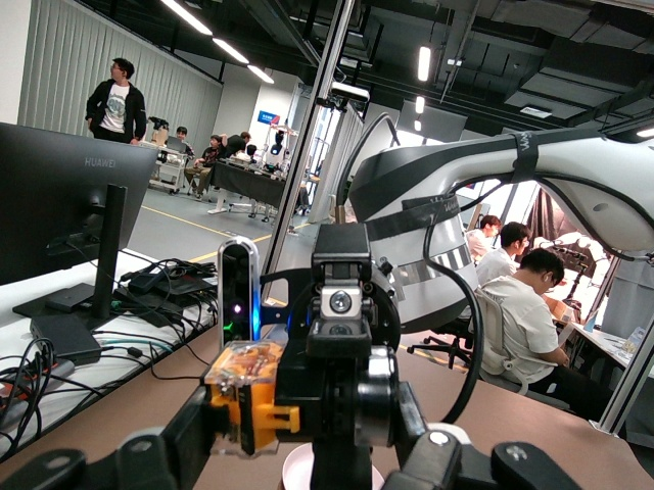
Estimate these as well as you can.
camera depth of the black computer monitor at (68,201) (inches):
33.4
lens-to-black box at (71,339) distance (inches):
31.6
